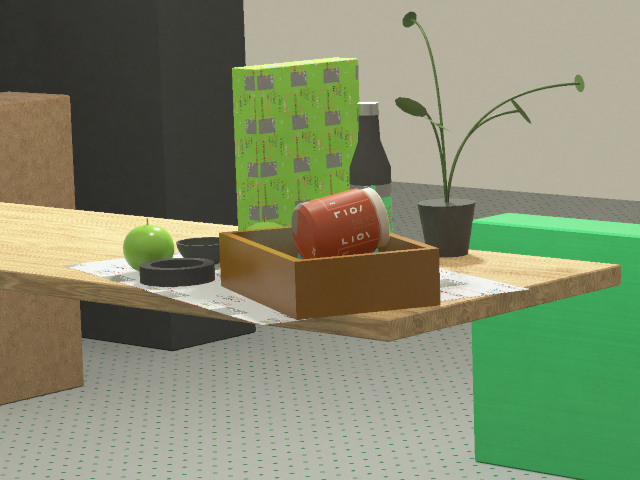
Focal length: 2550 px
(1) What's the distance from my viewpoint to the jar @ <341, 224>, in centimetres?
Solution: That's 334 centimetres.
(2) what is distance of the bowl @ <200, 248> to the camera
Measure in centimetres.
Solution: Looks like 368 centimetres.
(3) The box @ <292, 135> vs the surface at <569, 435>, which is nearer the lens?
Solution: The box @ <292, 135> is the nearer one.
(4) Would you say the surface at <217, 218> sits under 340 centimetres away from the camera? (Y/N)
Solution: N.
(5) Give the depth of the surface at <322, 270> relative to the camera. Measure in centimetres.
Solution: 325 centimetres from the camera.
